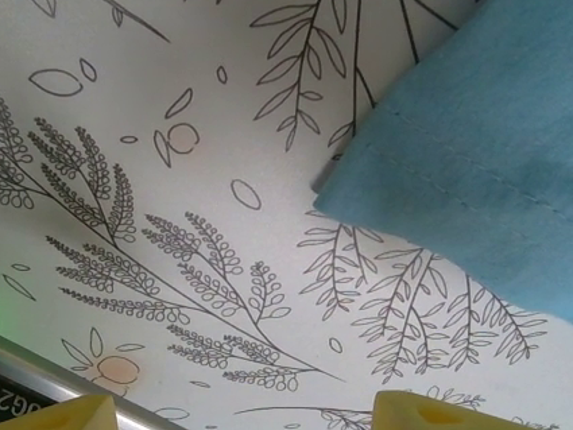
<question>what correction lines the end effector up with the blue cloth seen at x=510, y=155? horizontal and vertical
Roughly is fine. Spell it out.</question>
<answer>Right five centimetres and up four centimetres</answer>
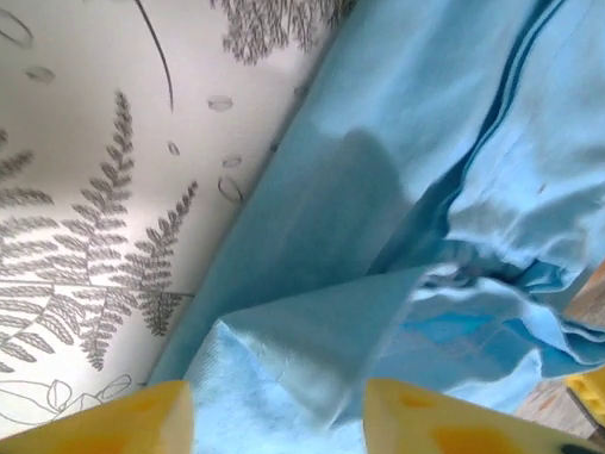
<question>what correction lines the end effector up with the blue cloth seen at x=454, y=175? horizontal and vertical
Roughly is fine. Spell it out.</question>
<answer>Right six centimetres and up two centimetres</answer>
